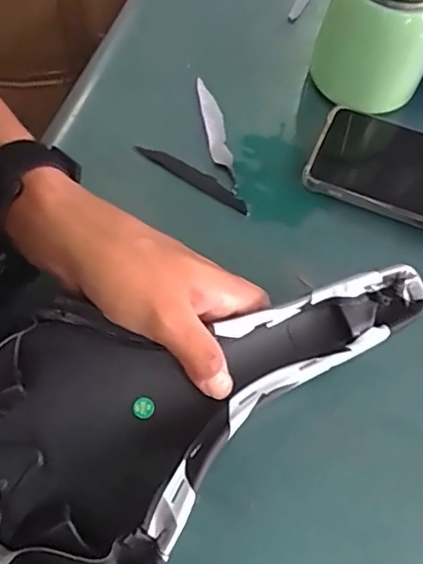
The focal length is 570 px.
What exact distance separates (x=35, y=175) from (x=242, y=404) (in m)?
0.15

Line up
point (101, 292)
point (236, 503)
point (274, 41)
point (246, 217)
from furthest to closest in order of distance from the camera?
point (274, 41)
point (246, 217)
point (236, 503)
point (101, 292)

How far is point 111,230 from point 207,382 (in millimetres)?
87

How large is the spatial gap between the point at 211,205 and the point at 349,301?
4.99 inches

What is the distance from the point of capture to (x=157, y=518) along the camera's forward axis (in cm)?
25.9

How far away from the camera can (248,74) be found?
1.486ft

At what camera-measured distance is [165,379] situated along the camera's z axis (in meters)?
0.29

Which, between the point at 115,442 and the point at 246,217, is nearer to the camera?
the point at 115,442

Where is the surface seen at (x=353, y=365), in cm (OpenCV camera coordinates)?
(8.7, 5.1, 34.6)

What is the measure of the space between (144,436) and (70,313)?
0.07 meters

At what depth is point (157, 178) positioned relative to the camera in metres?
0.40

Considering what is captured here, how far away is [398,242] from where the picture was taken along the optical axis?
38.4 cm

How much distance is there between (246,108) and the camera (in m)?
0.43

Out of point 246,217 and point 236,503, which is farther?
point 246,217

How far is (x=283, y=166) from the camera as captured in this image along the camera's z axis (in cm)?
41.1

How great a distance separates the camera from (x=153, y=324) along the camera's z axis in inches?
10.32

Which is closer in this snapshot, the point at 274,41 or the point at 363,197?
the point at 363,197

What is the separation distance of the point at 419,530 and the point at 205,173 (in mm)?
258

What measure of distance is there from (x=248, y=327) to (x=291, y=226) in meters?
0.11

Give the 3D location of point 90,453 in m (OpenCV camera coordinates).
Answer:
(-0.060, 0.085, 0.283)

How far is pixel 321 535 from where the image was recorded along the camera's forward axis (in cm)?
30.6

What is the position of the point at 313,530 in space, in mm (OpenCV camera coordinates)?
(55, 134, 307)

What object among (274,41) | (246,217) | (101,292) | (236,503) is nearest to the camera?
(101,292)
